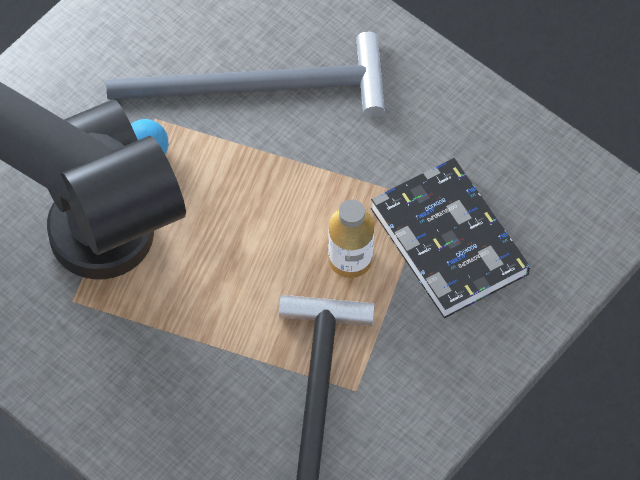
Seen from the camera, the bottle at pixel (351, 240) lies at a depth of 8.4 ft.
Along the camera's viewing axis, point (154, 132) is 8.7 ft out.
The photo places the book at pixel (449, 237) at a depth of 8.6 ft.
